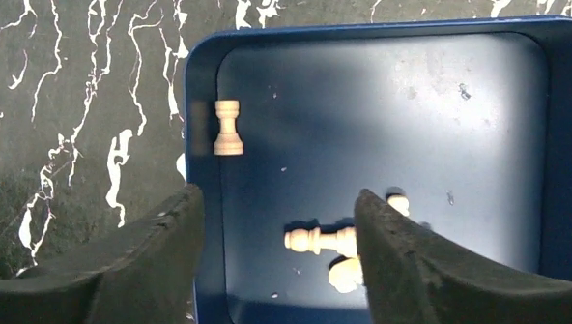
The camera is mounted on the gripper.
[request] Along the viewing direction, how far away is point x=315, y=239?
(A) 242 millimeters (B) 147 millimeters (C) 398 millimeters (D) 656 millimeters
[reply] A
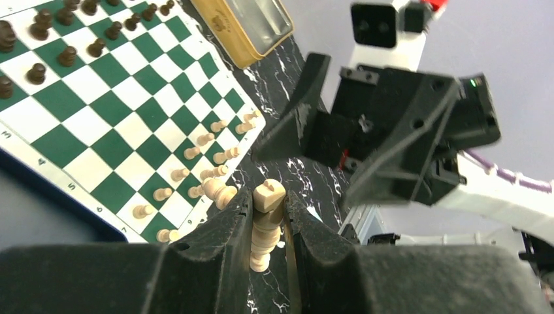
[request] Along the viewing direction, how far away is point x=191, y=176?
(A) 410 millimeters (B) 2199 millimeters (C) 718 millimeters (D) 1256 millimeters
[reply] A
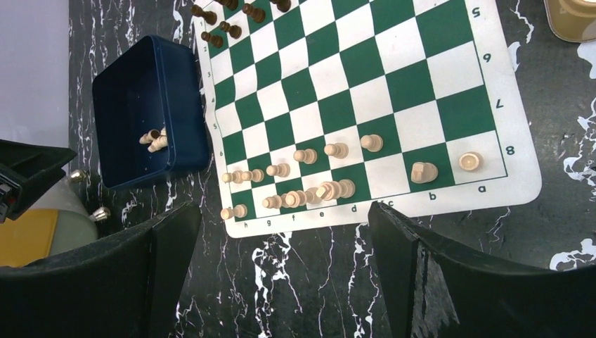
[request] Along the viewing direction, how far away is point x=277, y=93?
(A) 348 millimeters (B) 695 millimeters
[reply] A
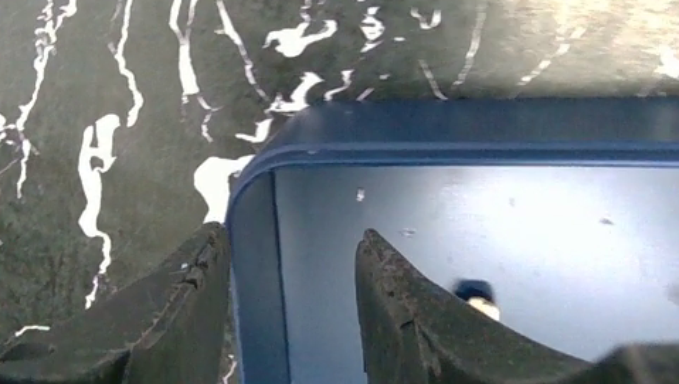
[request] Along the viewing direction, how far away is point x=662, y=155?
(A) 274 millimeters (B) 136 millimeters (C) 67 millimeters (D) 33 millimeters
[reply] B
